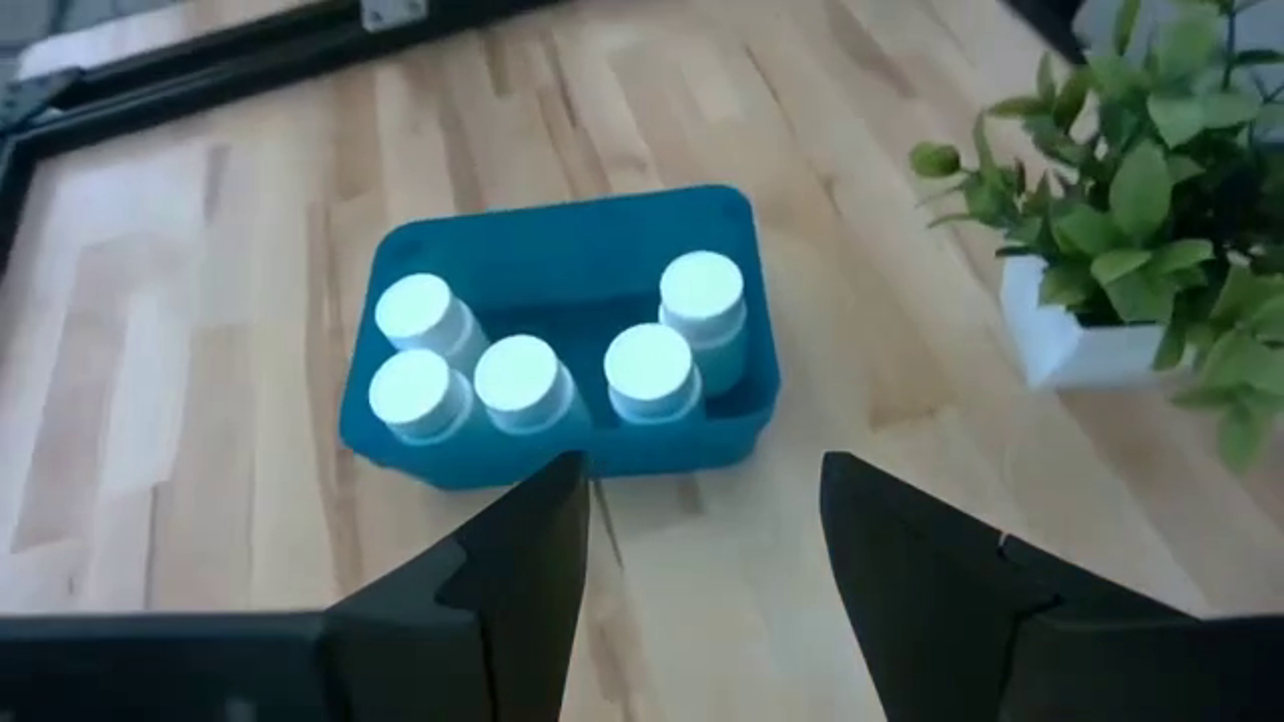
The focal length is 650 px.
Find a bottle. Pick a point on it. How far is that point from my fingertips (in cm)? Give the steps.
Where the fingertips would meet: at (707, 482), depth ≈ 11.0 cm
Bottle: at (703, 281), depth ≈ 27.7 cm
Forward = object depth - fingertip depth = 27.7 - 11.0 = 16.7 cm
Right of the fingertips ≈ 1.4 cm
Down from the fingertips ≈ -5.6 cm
Straight-line distance = sqrt(forward^2 + right^2 + down^2) = sqrt(16.7^2 + 1.4^2 + (-5.6)^2) = 17.7 cm
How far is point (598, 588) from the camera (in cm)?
29.0
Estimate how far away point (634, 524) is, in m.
0.303
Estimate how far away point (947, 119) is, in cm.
40.0
